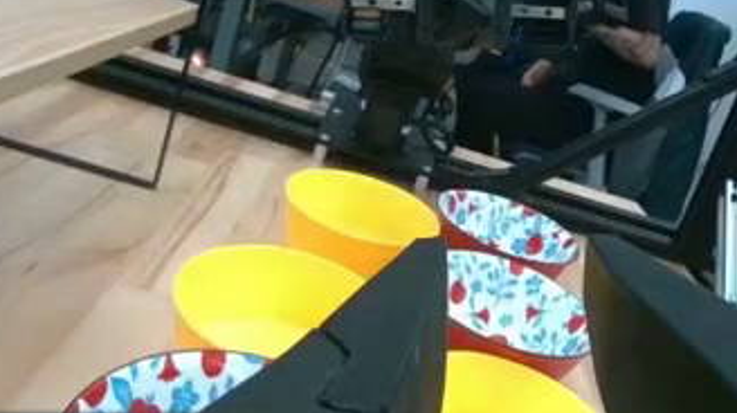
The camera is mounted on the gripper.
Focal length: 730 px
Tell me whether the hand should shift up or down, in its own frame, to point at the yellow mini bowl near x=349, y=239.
Down
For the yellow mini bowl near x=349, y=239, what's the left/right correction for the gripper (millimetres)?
83 mm left
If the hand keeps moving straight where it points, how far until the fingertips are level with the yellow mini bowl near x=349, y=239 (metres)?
Around 0.341 m
